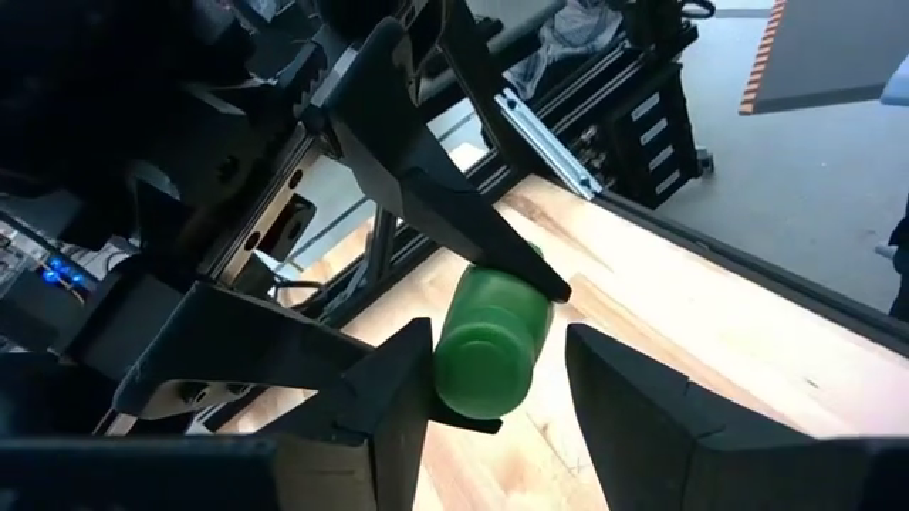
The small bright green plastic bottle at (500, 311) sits 0.008 metres from the gripper's fingertips.
